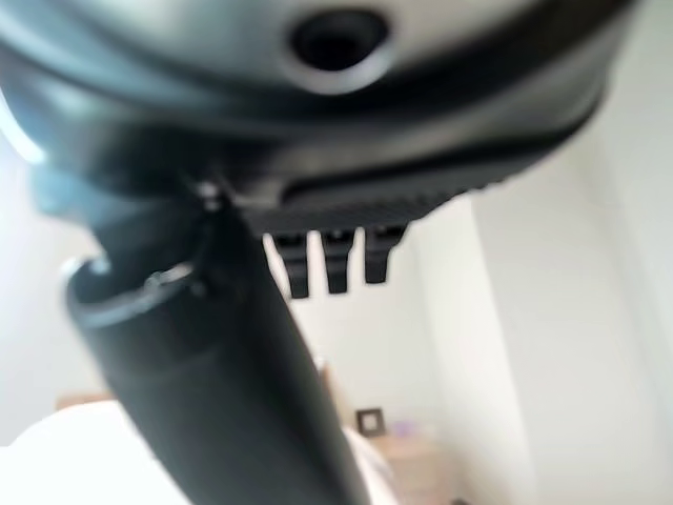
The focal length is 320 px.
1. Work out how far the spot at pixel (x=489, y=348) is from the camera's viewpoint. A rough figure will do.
0.94 meters
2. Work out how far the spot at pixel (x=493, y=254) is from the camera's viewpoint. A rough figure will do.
0.94 meters
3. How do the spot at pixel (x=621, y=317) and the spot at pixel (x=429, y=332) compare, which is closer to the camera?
the spot at pixel (x=621, y=317)
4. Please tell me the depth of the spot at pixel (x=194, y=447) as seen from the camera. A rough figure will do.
0.06 meters
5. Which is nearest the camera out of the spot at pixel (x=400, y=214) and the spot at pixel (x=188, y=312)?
the spot at pixel (x=188, y=312)
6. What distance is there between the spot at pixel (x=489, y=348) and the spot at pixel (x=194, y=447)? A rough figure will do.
1.03 meters
